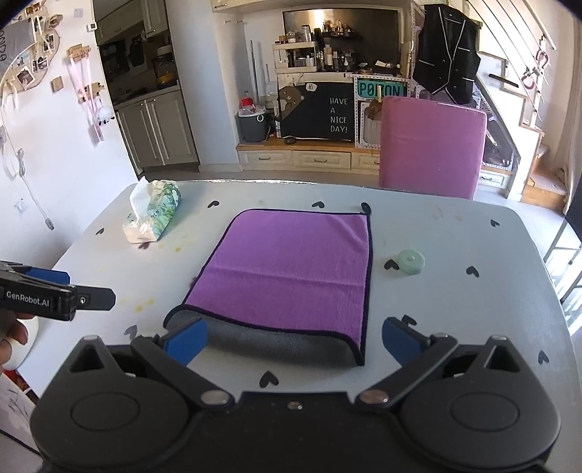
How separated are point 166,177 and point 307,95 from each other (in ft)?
5.386

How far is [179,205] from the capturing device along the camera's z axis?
0.654 m

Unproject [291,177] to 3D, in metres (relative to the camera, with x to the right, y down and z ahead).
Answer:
(-0.046, -0.613, 2.161)

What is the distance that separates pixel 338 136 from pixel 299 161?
1.253 feet

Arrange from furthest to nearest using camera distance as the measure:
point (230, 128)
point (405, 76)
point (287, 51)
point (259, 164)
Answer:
1. point (259, 164)
2. point (230, 128)
3. point (287, 51)
4. point (405, 76)

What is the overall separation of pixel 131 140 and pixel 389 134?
8.374 feet

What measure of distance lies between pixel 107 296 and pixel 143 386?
0.176m

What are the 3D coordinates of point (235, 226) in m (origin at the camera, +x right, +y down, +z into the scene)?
(-0.129, -0.054, 0.559)

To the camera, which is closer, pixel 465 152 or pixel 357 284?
pixel 357 284

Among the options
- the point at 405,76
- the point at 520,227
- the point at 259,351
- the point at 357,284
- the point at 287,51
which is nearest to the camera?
the point at 259,351

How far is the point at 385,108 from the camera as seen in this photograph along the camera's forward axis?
4.984 feet

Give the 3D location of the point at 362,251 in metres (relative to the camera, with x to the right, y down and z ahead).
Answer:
(0.118, -0.001, 0.474)

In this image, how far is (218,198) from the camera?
0.656 meters

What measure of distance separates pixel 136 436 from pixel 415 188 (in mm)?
1992

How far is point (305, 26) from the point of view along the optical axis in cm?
150.0

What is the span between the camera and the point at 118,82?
7.424 feet

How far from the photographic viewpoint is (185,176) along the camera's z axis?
2.429 meters

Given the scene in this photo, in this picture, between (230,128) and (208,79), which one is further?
(230,128)

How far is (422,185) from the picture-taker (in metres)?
1.735

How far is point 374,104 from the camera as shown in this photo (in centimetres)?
168.0

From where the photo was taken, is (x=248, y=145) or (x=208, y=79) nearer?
(x=208, y=79)

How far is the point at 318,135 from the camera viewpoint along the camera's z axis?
2.051 meters

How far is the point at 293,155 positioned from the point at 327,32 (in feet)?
3.479
